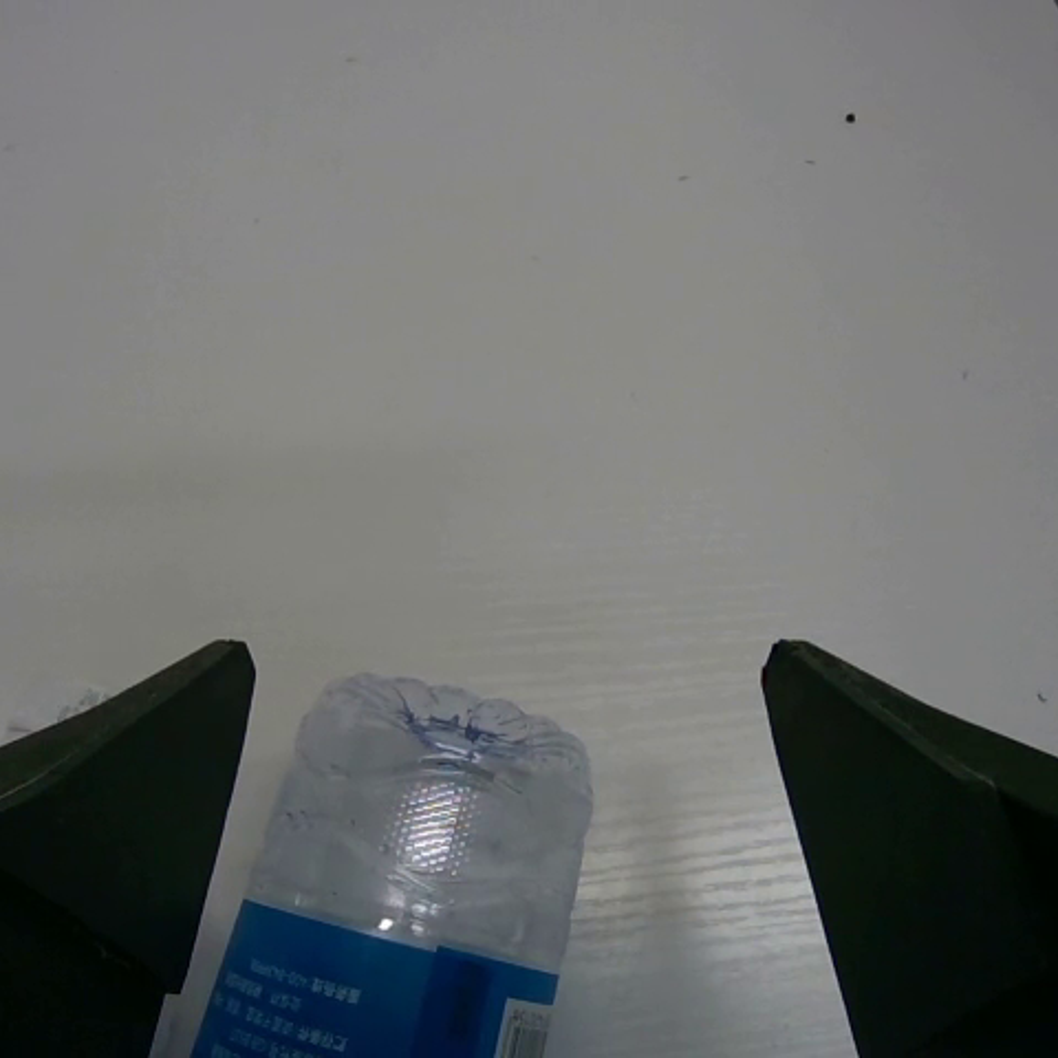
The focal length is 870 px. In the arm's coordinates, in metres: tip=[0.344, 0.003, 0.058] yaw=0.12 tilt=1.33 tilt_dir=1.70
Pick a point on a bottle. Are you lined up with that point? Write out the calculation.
Bottle: pixel (402, 931)
Where the gripper would land if lowered straight down: (511, 710)
Gap right in the picture ≈ -0.018 m
Gap up in the picture ≈ -0.041 m
Picture right, in the arm's axes = (cos(yaw), sin(yaw)) = (cos(0.12), sin(0.12)) = (0.993, 0.120)
Picture up, in the arm's axes = (-sin(yaw), cos(yaw)) = (-0.120, 0.993)
Move = gap right · picture right + gap up · picture up = -0.018 · (0.993, 0.120) + (-0.041) · (-0.120, 0.993) = (-0.013, -0.043) m
Goal = tip + move = (0.344, 0.003) + (-0.013, -0.043) = (0.331, -0.040) m
Length of the move = √((-0.013)² + (-0.043)²) = 0.045 m
Lined up (within 0.02 m)? 0.045 ≥ 0.02, so no
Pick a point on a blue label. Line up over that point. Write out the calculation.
Blue label: pixel (309, 990)
Where the gripper would land if lowered straight down: (511, 710)
Gap right in the picture ≈ -0.032 m
Gap up in the picture ≈ -0.050 m
Picture right, in the arm's axes = (cos(yaw), sin(yaw)) = (cos(0.12), sin(0.12)) = (0.993, 0.120)
Picture up, in the arm's axes = (-sin(yaw), cos(yaw)) = (-0.120, 0.993)
Move = gap right · picture right + gap up · picture up = -0.032 · (0.993, 0.120) + (-0.050) · (-0.120, 0.993) = (-0.026, -0.053) m
Goal = tip + move = (0.344, 0.003) + (-0.026, -0.053) = (0.318, -0.050) m
Length of the move = √((-0.026)² + (-0.053)²) = 0.059 m
Lined up to begin with (within 0.02 m)? 0.059 ≥ 0.02, so no
